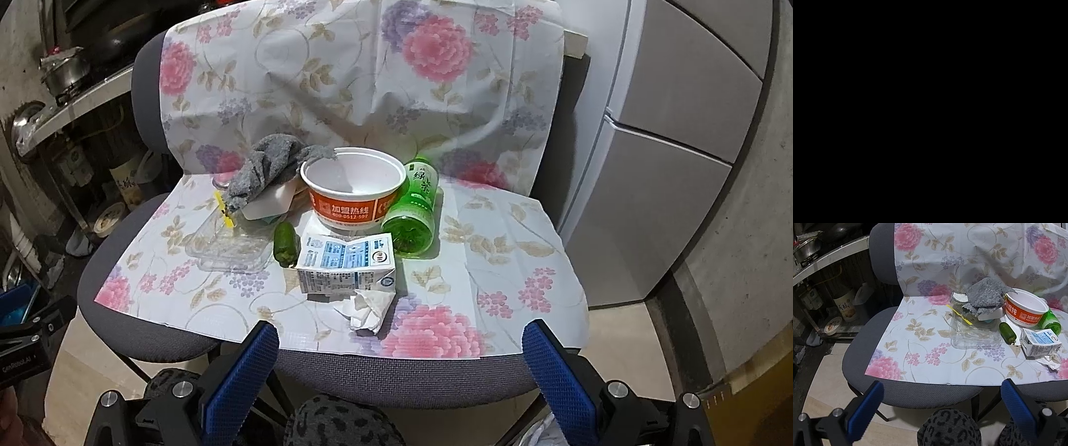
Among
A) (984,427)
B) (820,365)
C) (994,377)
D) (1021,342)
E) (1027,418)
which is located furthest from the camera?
(820,365)

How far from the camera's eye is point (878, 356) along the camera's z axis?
38.0 centimetres

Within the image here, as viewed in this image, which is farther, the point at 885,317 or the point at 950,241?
the point at 885,317

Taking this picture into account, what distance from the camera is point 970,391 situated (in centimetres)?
28.1

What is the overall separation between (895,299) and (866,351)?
11.21 inches

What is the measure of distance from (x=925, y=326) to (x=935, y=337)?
6.2 cm

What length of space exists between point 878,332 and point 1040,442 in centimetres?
47.8

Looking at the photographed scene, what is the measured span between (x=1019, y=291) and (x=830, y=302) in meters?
1.600

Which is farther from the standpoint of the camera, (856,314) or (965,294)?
(856,314)

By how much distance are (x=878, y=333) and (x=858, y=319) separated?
0.841 m

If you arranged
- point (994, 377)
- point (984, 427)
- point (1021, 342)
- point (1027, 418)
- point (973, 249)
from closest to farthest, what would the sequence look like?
point (1027, 418)
point (994, 377)
point (1021, 342)
point (973, 249)
point (984, 427)

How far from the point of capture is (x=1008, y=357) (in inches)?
12.20

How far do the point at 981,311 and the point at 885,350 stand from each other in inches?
10.97

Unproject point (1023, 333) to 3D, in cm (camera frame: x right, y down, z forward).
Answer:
(23.1, -0.4, 31.0)

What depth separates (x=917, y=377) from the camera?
1.050 feet

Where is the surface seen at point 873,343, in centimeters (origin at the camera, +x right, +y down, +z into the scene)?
(-17.6, 2.6, 42.1)

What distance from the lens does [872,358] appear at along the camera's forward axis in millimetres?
378

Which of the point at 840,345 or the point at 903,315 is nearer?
the point at 903,315

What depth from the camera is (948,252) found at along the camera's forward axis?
1.370 ft

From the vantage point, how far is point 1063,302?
41.3 cm

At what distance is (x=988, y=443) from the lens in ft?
1.707

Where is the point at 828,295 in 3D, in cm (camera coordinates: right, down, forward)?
(-104.9, -41.7, 118.8)

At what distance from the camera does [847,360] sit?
1.272 feet
